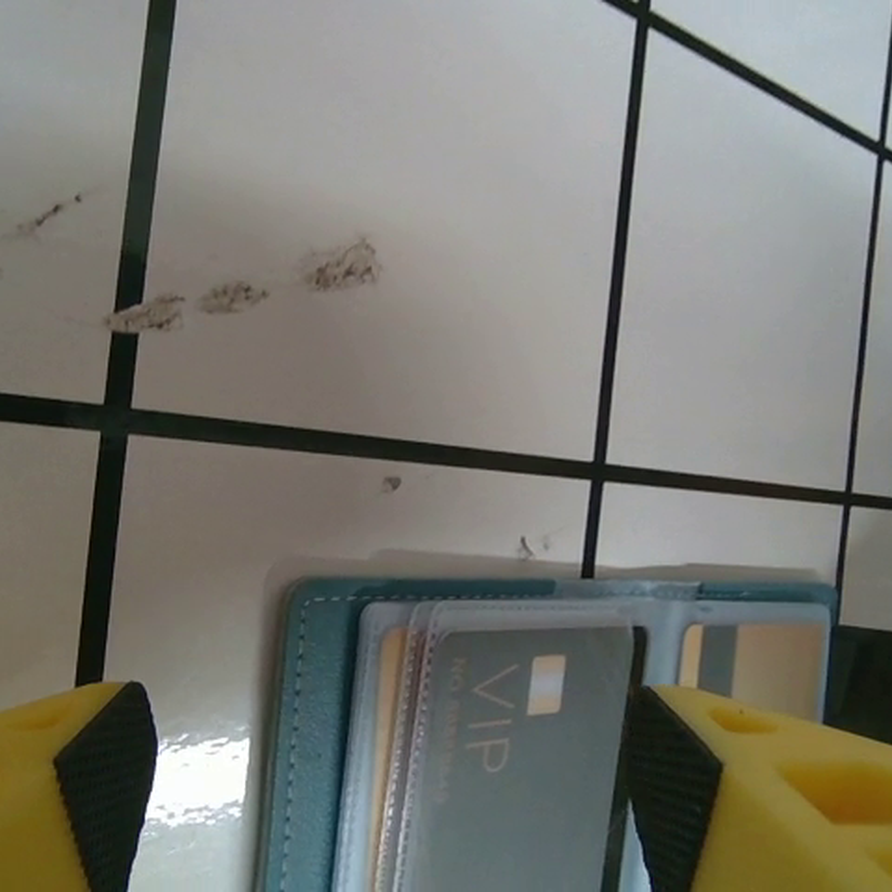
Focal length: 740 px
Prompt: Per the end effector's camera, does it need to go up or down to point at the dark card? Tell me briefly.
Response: Camera frame says down.

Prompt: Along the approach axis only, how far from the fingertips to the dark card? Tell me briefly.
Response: Still 3.0 cm.

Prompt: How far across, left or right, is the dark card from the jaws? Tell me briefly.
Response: Should be 2.5 cm to the right.

